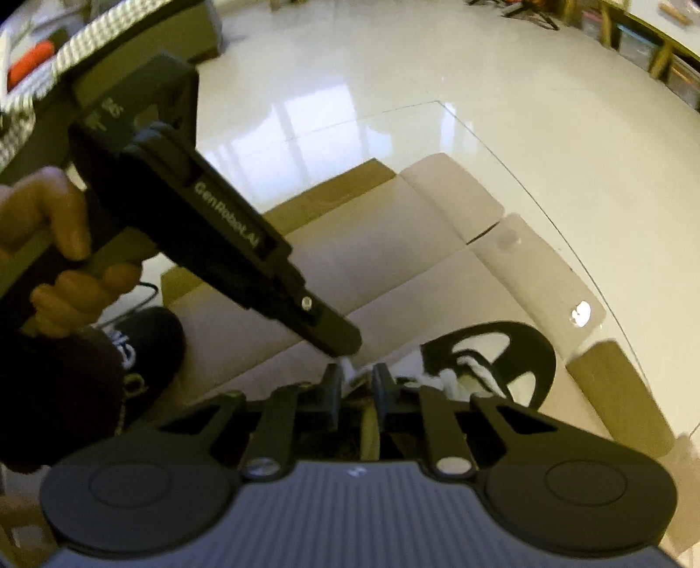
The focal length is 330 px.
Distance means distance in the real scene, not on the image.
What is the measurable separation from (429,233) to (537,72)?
0.579 meters

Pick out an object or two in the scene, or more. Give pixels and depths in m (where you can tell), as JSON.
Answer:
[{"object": "pale tiled floor", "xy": [393, 88], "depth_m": 0.508}, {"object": "shoe", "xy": [531, 349]}]

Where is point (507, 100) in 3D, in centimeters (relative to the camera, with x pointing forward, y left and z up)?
(46.2, -26.2, 34.1)

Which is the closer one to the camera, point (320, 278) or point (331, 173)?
point (320, 278)

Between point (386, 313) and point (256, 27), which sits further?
point (256, 27)

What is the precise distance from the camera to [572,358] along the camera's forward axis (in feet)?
0.798

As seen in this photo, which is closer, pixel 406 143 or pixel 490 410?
pixel 490 410

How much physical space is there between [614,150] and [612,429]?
449 mm

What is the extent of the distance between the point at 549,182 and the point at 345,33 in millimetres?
804

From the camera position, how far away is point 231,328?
0.301 metres

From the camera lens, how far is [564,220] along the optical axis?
32.4 cm

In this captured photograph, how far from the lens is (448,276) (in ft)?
0.994

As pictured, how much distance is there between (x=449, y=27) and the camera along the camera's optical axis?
72.3 centimetres

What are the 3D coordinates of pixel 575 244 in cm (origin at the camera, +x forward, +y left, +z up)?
(29.9, -23.7, 5.3)

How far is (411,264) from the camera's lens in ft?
1.033

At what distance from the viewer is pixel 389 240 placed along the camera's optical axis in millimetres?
332

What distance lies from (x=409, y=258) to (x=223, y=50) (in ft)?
3.891

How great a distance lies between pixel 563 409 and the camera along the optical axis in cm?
22.4
